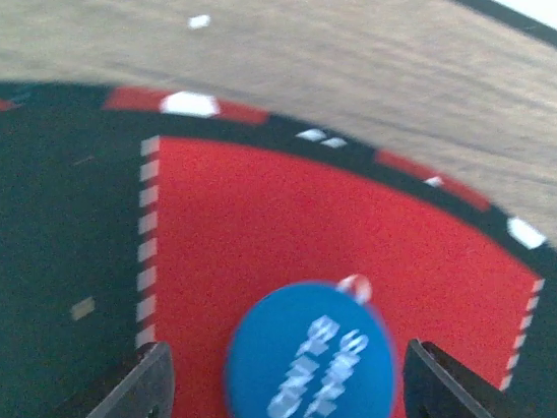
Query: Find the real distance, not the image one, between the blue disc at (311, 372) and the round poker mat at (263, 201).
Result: 5.0 cm
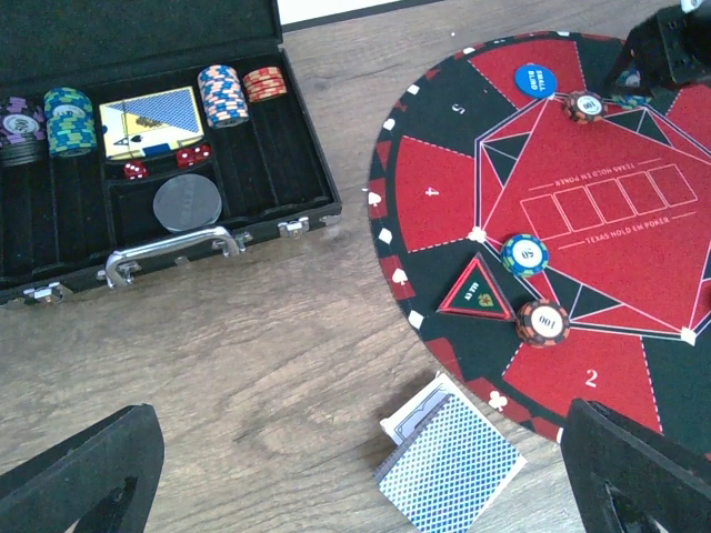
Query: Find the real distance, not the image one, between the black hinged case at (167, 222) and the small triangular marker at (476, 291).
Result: 28.4 cm
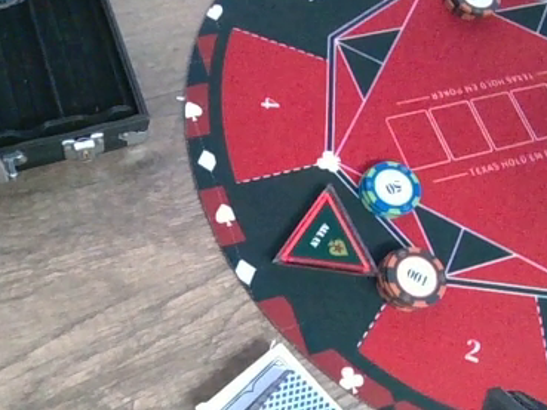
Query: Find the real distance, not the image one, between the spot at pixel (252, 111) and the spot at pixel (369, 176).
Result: 9.7 cm
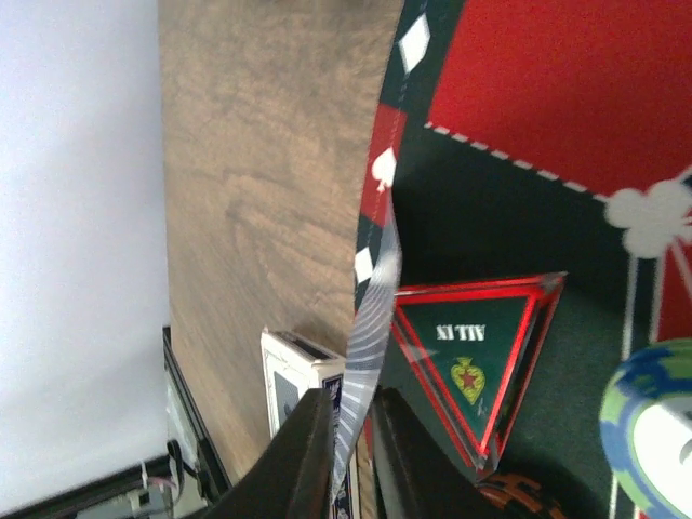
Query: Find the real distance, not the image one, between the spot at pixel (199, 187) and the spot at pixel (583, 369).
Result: 33.6 cm
